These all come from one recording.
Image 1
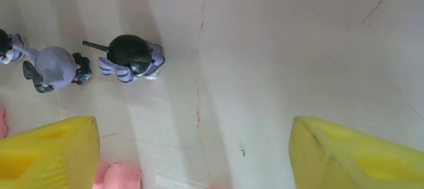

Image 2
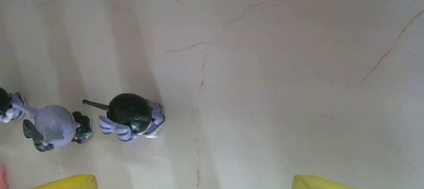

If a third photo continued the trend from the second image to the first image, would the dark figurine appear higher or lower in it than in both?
Higher.
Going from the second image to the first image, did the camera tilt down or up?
Down.
